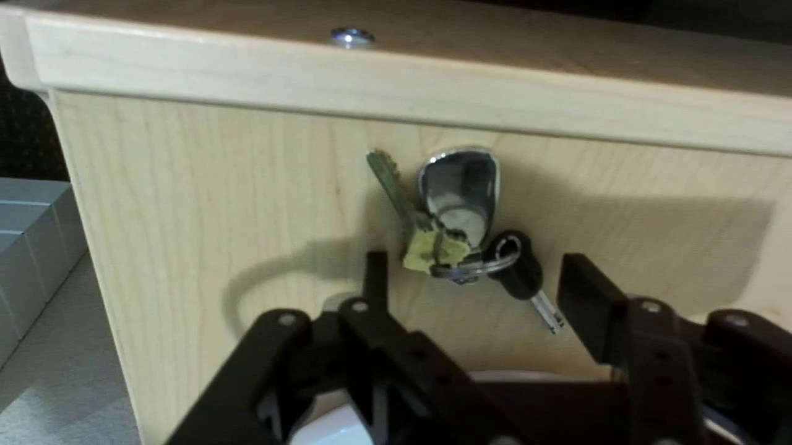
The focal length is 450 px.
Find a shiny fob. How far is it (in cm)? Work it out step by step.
Position in the image: (461, 186)
Opposite edges: (439, 221), (490, 153)
Apparent size = sqrt((490 - 439)**2 + (221 - 153)**2) = 85 px
Real size ~ 2.8 cm
Depth = focal length * real size / apparent size = 450 * 2.8 / 85 = 14.8 cm
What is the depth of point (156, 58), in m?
0.119
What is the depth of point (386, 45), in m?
0.133
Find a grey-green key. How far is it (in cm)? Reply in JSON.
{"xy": [391, 180], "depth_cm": 14.2}
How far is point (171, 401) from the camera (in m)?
0.192
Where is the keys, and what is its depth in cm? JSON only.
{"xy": [458, 243], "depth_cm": 15.5}
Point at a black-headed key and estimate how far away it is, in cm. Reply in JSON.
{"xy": [523, 272], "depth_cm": 16.5}
